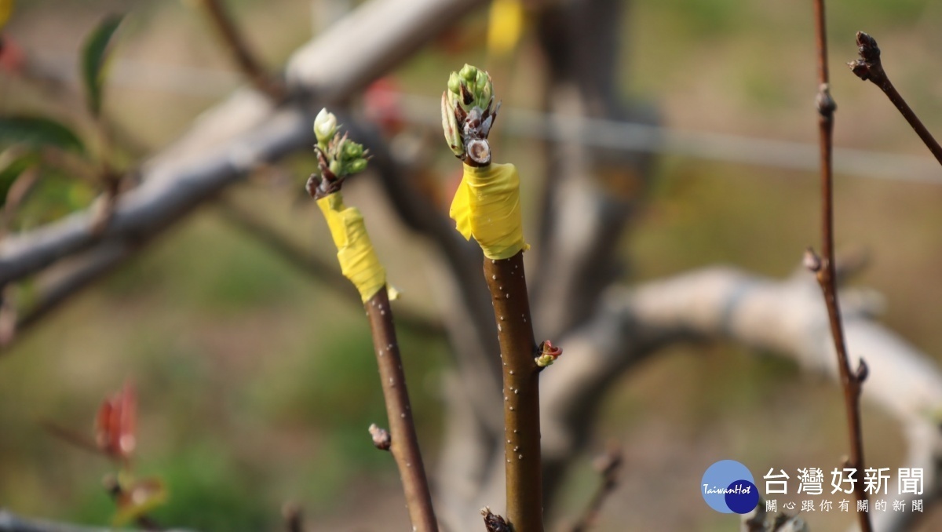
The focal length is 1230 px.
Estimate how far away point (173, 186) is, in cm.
58.6
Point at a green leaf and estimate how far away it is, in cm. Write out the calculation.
Position in the image: (97, 60)
Edge pixels: (89, 109), (105, 17)
Span in the image = √((105 − 89)² + (109 − 17)²) = 93 px
Real span ≈ 4.3 cm
Distance from the camera = focal length × real span ÷ span in the image = 1230 × 4.3 ÷ 93 = 56.9 cm
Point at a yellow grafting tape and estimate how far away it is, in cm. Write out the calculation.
Position in the image: (353, 245)
Edge pixels: (330, 194), (374, 295)
Span in the image = √((374 − 330)² + (295 − 194)²) = 110 px
Real span ≈ 3.1 cm
Distance from the camera = focal length × real span ÷ span in the image = 1230 × 3.1 ÷ 110 = 34.7 cm
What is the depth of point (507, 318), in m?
0.321
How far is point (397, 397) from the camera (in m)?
0.354
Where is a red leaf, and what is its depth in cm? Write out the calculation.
Position in the image: (118, 424)
Edge pixels: (112, 457), (125, 383)
Span in the image = √((125 − 112)² + (457 − 383)²) = 75 px
Real span ≈ 3.1 cm
Distance from the camera = focal length × real span ÷ span in the image = 1230 × 3.1 ÷ 75 = 50.8 cm
